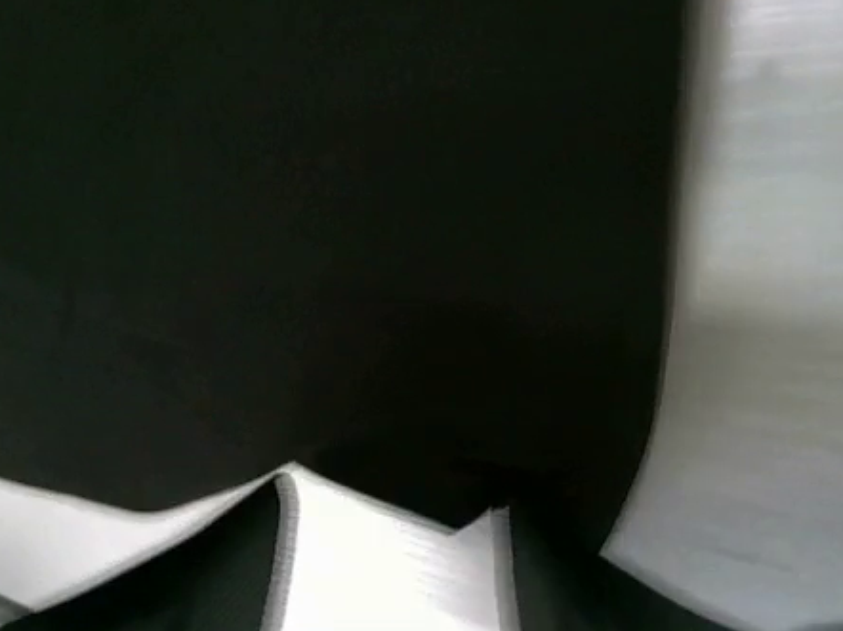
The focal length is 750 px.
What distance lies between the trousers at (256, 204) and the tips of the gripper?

6.0 cm

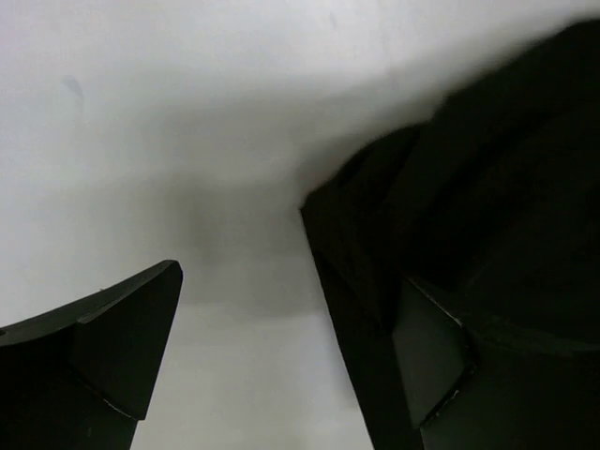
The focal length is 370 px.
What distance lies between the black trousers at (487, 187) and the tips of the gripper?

12.2 cm

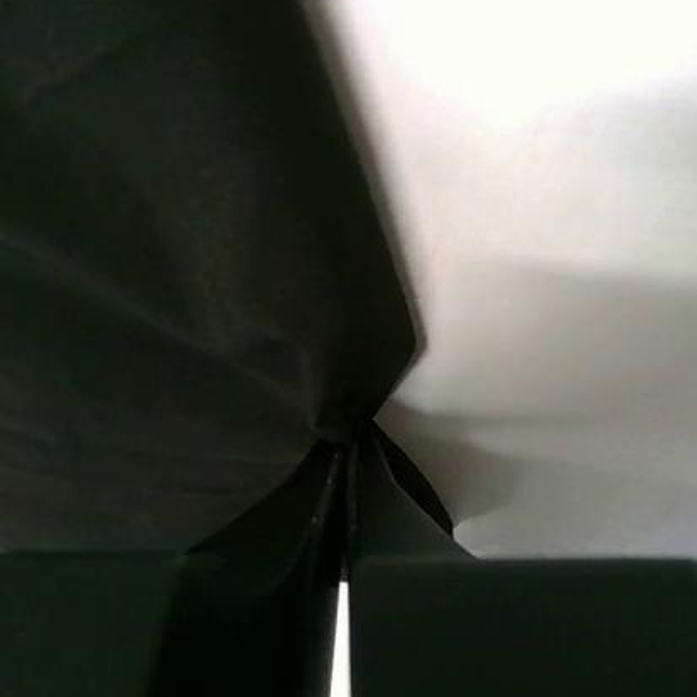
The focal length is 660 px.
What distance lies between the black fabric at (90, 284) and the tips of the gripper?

7.1 cm

